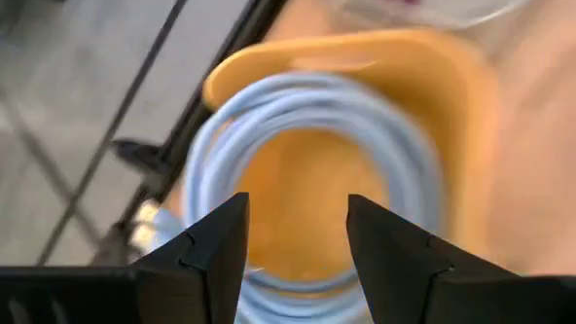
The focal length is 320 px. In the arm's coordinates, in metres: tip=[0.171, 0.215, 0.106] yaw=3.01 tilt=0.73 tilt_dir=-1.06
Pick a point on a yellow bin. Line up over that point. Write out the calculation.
Yellow bin: at (440, 100)
Where the gripper would land: (365, 213)
Offset right in the picture: about 0.050 m
Offset up in the picture: about 0.056 m
Picture right, in the arm's axes = (cos(yaw), sin(yaw)) = (cos(3.01), sin(3.01)) = (-0.991, 0.131)
Picture up, in the arm's axes = (-sin(yaw), cos(yaw)) = (-0.131, -0.991)
Move = offset right * picture right + offset up * picture up = 0.050 * (-0.991, 0.131) + 0.056 * (-0.131, -0.991) = (-0.057, -0.049) m
Target = tip + move = (0.171, 0.215) + (-0.057, -0.049) = (0.114, 0.166) m
Length of the move = sqrt((-0.057)^2 + (-0.049)^2) = 0.075 m
Lined up before the move (within 0.02 m)? 0.075 >= 0.02, so no
